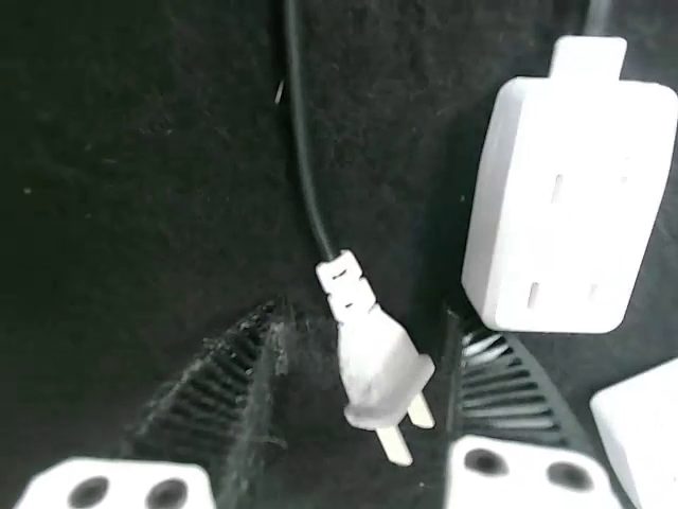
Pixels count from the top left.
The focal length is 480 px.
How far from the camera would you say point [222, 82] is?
10 centimeters
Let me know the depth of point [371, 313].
12 centimeters
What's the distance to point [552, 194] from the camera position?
9 centimeters
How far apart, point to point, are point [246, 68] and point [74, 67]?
3 centimeters
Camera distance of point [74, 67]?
10 centimeters
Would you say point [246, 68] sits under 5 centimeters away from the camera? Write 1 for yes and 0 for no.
0
